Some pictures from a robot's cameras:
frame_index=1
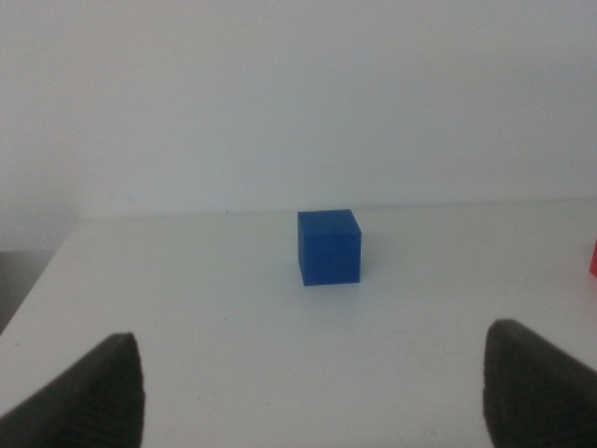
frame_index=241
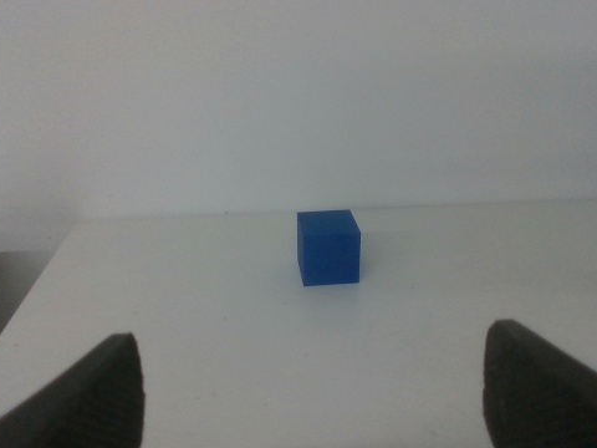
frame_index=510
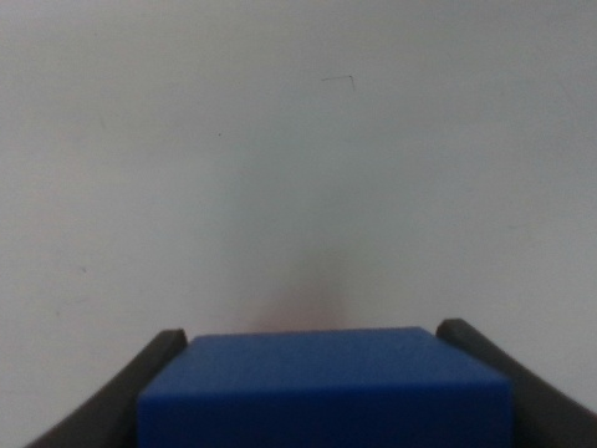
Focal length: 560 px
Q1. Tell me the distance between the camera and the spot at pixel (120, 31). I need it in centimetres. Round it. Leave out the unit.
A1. 26

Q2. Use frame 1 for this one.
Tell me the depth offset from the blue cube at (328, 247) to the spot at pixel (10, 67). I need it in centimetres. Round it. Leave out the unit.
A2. 10

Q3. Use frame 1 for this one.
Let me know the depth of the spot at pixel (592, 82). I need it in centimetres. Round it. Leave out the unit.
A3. 61

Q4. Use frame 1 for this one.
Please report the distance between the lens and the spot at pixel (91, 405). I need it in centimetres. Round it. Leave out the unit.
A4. 9

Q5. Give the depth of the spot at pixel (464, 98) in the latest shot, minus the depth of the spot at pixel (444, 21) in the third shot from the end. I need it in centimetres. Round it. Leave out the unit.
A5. -32

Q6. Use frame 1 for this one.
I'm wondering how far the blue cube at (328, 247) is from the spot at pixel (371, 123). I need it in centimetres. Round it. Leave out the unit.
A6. 20

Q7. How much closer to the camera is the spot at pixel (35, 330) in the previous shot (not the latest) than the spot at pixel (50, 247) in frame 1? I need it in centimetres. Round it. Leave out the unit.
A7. 21

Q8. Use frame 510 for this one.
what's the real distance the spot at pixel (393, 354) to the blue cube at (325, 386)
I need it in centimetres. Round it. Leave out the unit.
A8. 3

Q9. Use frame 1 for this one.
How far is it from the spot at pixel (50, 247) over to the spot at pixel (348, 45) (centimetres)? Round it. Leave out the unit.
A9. 42

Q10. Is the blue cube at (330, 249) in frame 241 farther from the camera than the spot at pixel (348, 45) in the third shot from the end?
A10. No.

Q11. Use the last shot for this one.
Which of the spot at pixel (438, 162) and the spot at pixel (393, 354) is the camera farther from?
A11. spot at pixel (438, 162)

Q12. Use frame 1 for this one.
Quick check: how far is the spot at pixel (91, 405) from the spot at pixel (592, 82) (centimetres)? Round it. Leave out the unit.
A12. 65

